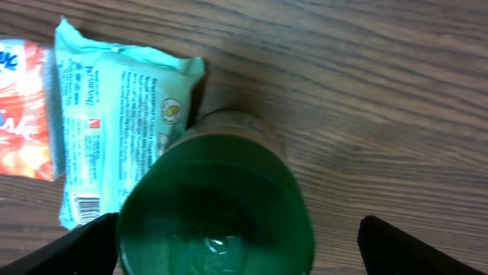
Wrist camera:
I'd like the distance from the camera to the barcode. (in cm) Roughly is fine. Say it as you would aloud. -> fifteen centimetres
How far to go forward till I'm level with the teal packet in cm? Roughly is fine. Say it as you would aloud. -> five centimetres
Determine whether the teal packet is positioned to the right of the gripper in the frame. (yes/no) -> no
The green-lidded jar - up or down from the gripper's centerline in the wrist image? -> up
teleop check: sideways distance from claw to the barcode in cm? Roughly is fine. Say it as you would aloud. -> nine centimetres left
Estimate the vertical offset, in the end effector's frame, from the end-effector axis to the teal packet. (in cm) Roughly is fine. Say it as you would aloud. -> four centimetres up
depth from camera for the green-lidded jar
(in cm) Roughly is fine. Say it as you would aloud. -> eight centimetres
